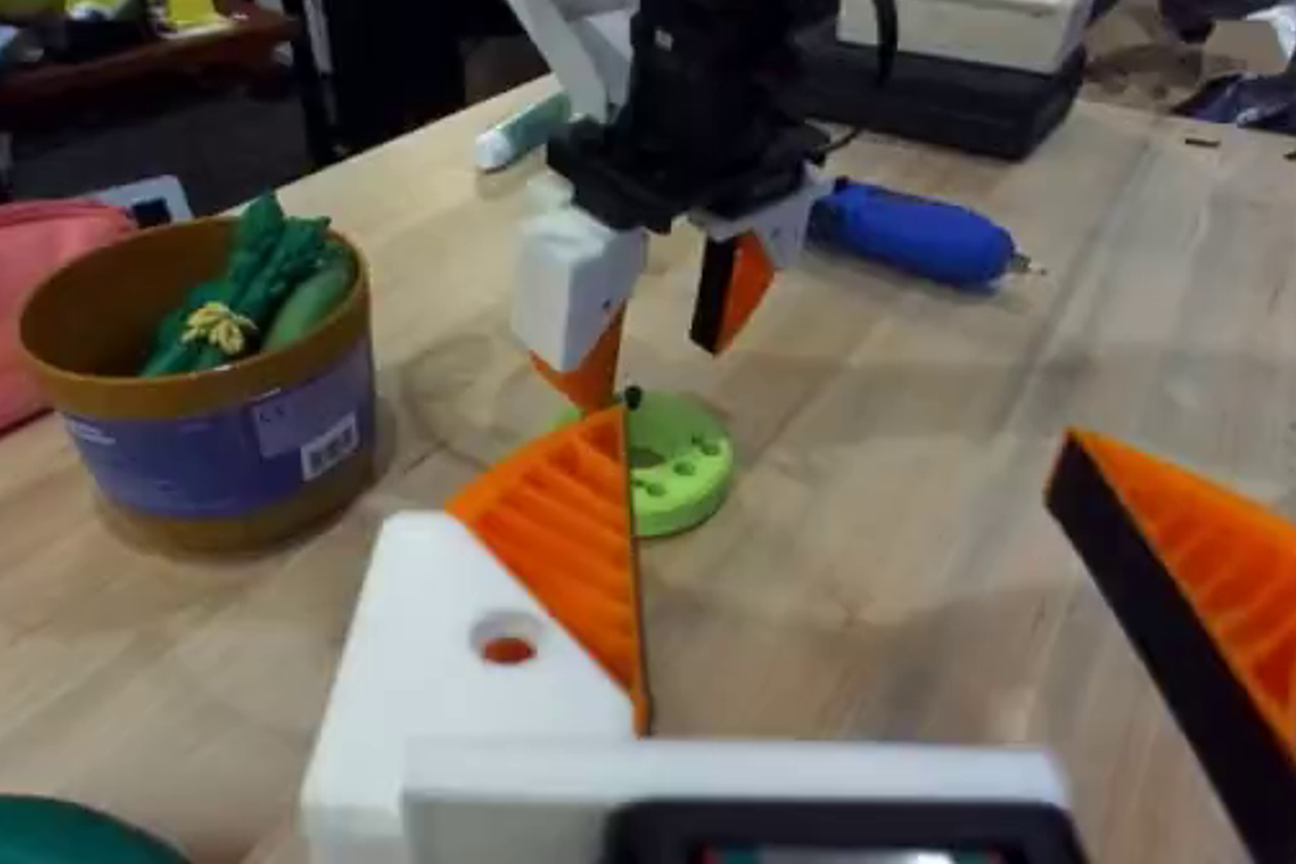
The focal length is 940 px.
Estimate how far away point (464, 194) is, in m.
0.710
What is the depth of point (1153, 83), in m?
1.075
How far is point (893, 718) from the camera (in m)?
0.336
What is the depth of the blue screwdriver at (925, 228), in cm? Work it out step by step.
Actual span ≈ 4.7 cm
Endpoints: (911, 274), (934, 201)
Span in pixels = √((934 - 911)² + (274 - 201)²) = 77 px
Depth = focal length · actual span / span in pixels = 940 · 4.7 / 77 = 57.4 cm
